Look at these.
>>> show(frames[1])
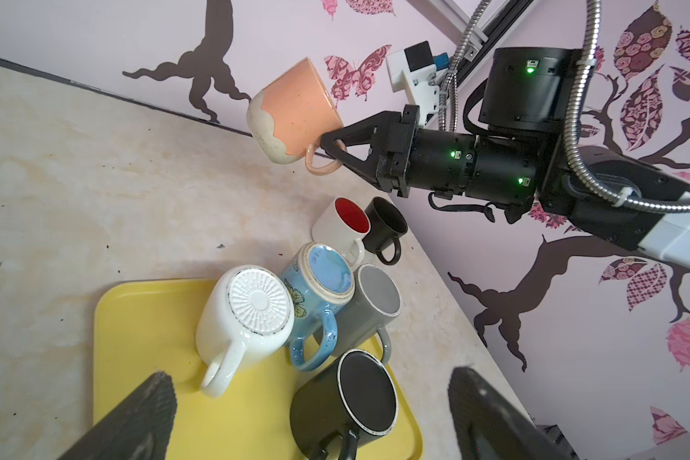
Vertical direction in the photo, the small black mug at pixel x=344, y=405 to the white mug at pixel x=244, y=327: up.
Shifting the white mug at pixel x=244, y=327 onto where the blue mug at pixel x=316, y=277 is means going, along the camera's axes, 0.071 m right, 0.035 m up and 0.059 m forward.
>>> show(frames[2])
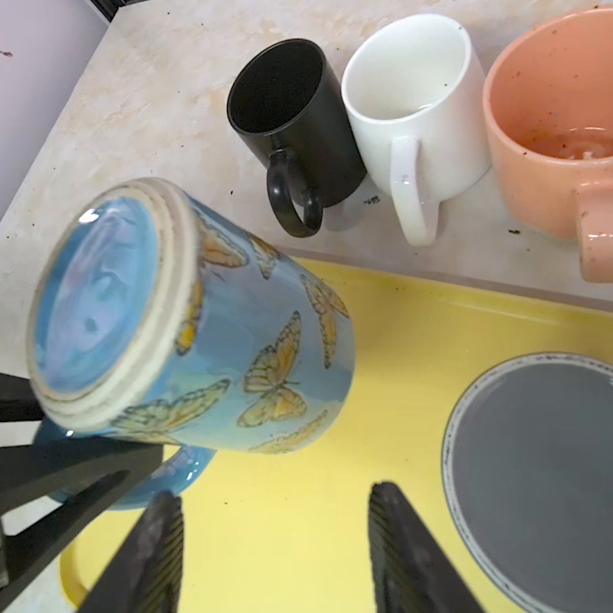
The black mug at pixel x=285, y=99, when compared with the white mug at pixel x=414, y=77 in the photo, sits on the left.
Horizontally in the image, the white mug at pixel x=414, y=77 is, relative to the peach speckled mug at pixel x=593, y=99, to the left.
